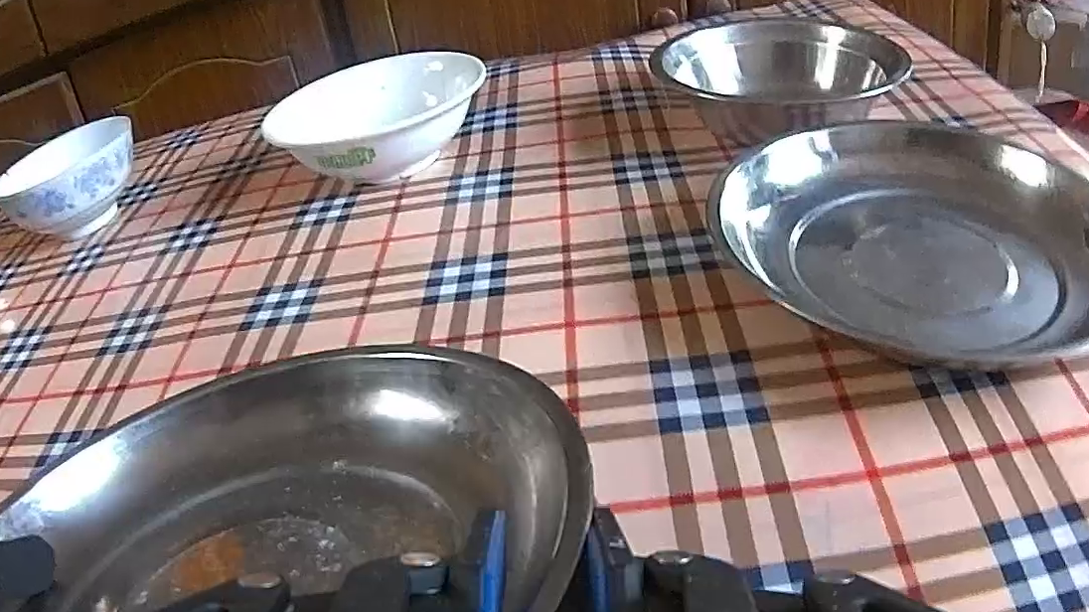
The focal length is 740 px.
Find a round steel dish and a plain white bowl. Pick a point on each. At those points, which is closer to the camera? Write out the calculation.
Round steel dish: at (925, 241), depth ≈ 32.4 cm
Plain white bowl: at (417, 89), depth ≈ 50.7 cm
Compare the depths: 32.4 < 50.7
Answer: round steel dish
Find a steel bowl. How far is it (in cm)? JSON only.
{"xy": [759, 80], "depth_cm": 47.2}
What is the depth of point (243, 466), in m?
0.223
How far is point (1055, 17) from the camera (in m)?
0.765
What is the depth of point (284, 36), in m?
0.765
